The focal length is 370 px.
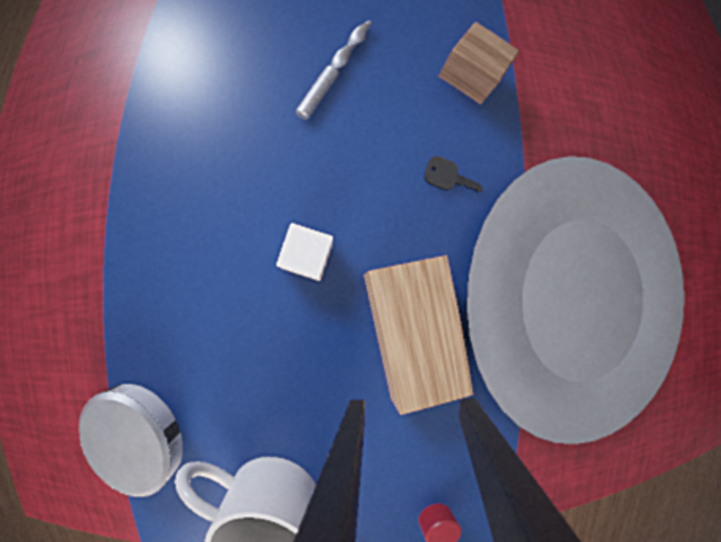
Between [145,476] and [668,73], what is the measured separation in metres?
0.687

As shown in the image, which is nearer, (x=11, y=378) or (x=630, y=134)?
(x=11, y=378)

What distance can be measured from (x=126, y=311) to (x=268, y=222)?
0.438 ft

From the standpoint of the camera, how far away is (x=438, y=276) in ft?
0.765

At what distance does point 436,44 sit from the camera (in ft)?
0.935

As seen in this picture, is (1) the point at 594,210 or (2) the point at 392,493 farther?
(1) the point at 594,210

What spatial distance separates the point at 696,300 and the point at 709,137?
22.6cm

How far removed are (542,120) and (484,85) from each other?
73 millimetres

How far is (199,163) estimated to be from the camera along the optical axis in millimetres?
264

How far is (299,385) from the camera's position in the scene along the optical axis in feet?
0.854

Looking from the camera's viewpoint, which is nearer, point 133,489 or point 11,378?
point 133,489

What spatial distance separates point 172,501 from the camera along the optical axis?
0.245m

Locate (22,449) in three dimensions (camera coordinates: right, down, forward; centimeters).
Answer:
(-34.5, 16.4, 23.4)

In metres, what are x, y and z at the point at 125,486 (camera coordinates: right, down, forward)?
(-0.183, 0.156, 0.210)

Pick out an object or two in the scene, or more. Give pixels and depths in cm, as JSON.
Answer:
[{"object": "key", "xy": [447, 175], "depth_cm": 27.4}, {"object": "block", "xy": [419, 333], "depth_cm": 23.0}, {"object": "plate", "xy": [575, 300], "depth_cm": 27.7}, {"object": "cylinder", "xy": [439, 527], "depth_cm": 23.2}, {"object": "can", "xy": [131, 438], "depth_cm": 21.4}, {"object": "mug", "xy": [251, 539], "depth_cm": 22.3}]

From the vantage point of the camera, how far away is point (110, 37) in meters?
0.265

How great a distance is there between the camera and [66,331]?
0.248m

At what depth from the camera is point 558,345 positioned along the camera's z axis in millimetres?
273
